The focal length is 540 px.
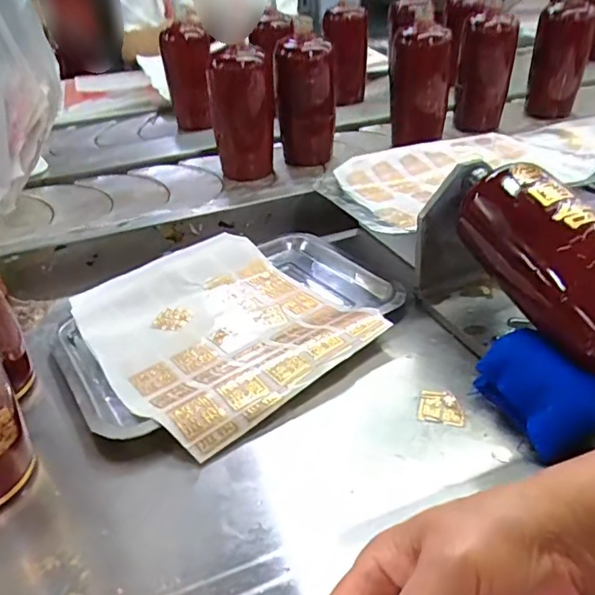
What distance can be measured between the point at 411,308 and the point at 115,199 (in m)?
0.47

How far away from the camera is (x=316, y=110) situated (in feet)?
2.62

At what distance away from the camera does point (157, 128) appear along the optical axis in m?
1.03

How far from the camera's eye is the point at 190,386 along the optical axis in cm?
44.3

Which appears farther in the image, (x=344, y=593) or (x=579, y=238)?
(x=579, y=238)

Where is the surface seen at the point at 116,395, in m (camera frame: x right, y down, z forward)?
(-0.152, 0.083, 0.452)

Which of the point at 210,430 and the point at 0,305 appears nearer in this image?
the point at 210,430

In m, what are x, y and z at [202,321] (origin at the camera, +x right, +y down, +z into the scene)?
(-0.095, 0.024, 0.539)

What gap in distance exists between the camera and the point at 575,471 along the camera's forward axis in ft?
0.84

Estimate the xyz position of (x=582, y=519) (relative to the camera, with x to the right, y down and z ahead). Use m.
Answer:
(0.127, 0.099, 0.239)

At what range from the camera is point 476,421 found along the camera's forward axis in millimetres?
390

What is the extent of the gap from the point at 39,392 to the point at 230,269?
9.14 inches

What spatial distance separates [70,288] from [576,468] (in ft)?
1.89

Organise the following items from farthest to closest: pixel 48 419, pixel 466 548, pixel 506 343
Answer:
pixel 48 419
pixel 506 343
pixel 466 548

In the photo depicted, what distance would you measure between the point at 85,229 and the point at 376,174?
0.37 m

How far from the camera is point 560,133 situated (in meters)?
0.87

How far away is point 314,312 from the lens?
53.0 cm

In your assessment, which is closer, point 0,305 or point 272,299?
point 0,305

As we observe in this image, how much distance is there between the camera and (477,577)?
214mm

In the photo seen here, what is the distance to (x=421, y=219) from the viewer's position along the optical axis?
0.49m

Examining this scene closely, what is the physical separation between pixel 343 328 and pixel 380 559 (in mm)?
253

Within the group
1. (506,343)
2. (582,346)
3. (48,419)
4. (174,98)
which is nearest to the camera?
(582,346)

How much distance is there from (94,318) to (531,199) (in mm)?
410
